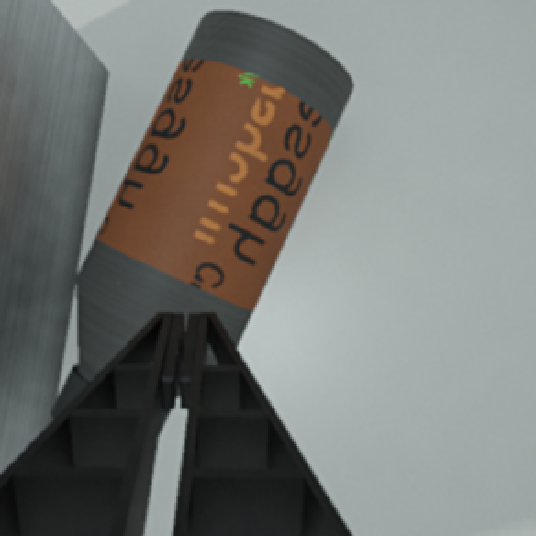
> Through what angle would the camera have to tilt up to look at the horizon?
84 degrees
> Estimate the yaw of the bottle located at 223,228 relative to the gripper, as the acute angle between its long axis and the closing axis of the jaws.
66 degrees
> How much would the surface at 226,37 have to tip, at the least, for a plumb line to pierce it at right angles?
22 degrees
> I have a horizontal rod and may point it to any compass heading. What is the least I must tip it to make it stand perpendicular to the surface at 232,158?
75 degrees
